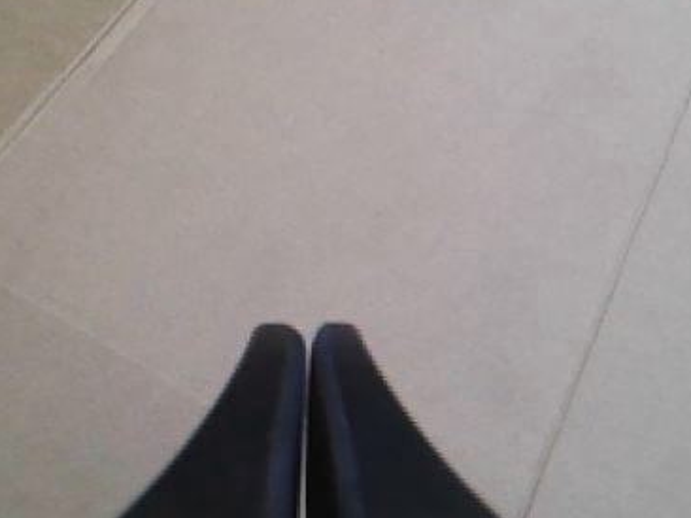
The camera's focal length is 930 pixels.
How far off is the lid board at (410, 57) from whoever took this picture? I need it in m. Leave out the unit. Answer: 0.321
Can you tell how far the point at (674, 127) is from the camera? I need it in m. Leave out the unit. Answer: 0.317
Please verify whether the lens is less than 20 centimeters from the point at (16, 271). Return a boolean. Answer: false
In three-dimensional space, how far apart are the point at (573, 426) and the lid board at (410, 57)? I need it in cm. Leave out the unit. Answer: 13.2
